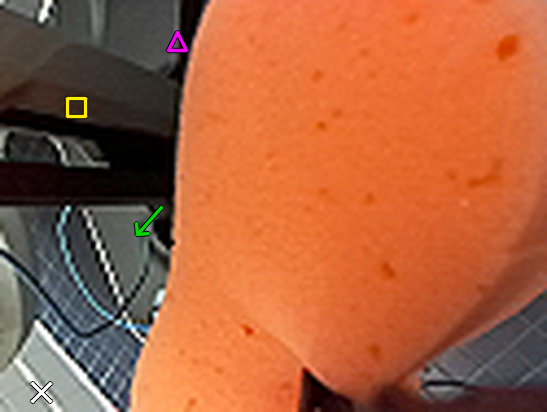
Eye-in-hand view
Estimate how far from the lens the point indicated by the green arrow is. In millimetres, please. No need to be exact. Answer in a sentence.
Relative to the camera, the point indicated by the green arrow sits at a depth of 494 millimeters.
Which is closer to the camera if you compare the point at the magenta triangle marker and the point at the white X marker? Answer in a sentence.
Measured from the camera, the closer of the point at the magenta triangle marker and the point at the white X marker is the point at the magenta triangle marker.
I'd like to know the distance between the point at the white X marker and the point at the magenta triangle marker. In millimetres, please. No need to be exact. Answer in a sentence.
The estimated distance from the point at the magenta triangle marker to the point at the white X marker is 1009 millimeters.
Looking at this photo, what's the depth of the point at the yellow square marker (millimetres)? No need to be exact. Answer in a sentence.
The point at the yellow square marker lies at roughly 170 millimeters from the camera.
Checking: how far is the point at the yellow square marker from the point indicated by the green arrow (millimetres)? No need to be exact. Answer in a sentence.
The actual distance between the point at the yellow square marker and the point indicated by the green arrow is close to 346 millimeters.
